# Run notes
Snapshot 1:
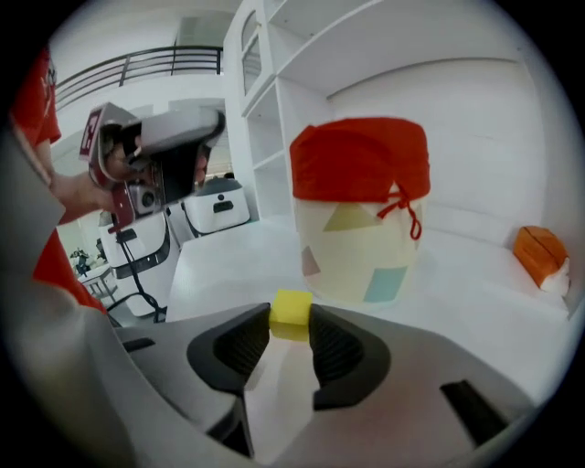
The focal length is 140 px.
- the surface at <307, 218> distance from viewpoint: 14.3 cm.
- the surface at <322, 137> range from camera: 10.0 cm.
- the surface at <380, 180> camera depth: 9.5 cm.
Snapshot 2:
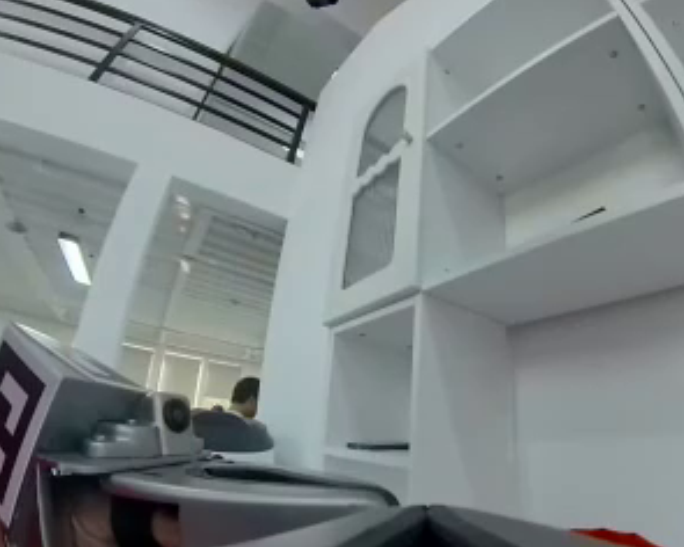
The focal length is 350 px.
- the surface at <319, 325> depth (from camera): 138.5 cm.
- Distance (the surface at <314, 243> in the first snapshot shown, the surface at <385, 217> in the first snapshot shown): 7.3 cm.
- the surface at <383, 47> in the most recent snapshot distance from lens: 186.2 cm.
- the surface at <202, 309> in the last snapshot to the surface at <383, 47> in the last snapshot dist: 270.6 cm.
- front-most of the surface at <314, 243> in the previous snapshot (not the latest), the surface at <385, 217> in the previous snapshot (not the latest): The surface at <385, 217> in the previous snapshot (not the latest).
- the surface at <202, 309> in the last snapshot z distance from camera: 341.9 cm.
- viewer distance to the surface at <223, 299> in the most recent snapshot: 341.9 cm.
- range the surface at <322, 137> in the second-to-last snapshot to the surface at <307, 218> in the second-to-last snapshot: 7.7 cm.
